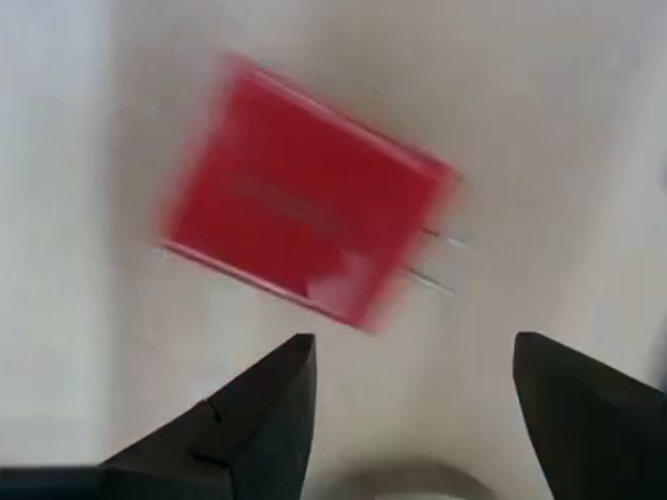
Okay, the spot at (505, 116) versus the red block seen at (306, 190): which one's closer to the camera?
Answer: the red block seen at (306, 190)
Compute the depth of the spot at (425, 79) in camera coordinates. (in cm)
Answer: 13.9 cm
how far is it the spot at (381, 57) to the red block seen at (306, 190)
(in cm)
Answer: 4.4 cm
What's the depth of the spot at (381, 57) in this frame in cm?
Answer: 13.5 cm
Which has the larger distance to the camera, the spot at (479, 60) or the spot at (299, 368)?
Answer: the spot at (479, 60)
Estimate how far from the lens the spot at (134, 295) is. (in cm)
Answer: 14.8 cm
